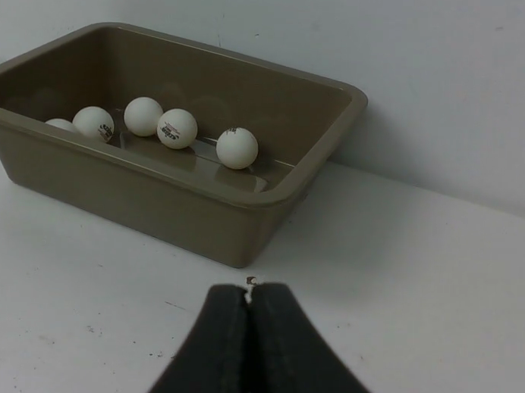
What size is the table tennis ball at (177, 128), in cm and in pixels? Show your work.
True size ≈ 4.0 cm
Edges: (156, 128), (197, 128)
Apparent size = 197 - 156 = 41 px
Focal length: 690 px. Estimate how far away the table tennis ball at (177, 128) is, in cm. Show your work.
Distance = focal length × true size / apparent size = 690 × 4.0 / 41 = 67.3 cm
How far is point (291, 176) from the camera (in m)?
0.495
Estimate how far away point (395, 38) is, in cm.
61.8
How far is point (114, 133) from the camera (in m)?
0.718
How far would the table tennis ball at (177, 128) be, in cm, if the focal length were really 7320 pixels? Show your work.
Distance = focal length × true size / apparent size = 7320 × 4.0 / 41 = 714.1 cm
